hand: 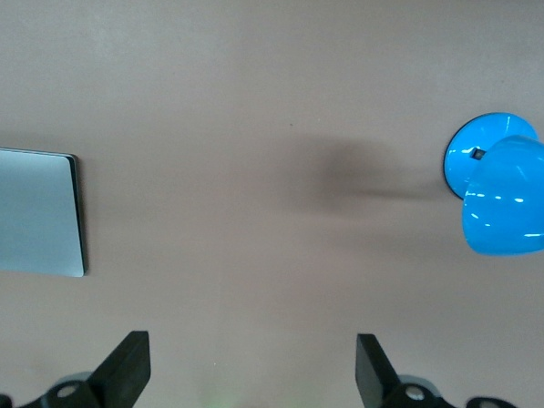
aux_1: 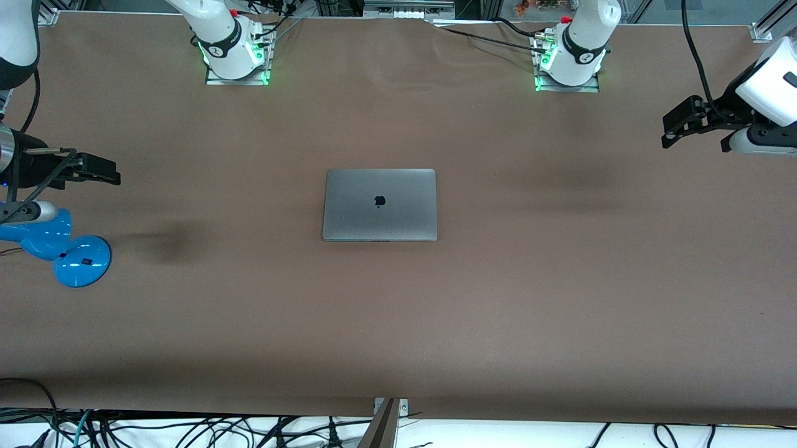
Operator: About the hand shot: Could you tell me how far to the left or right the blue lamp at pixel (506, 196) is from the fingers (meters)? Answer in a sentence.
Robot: The off-center distance of the blue lamp at pixel (506, 196) from the gripper centerline is 0.215 m to the right.
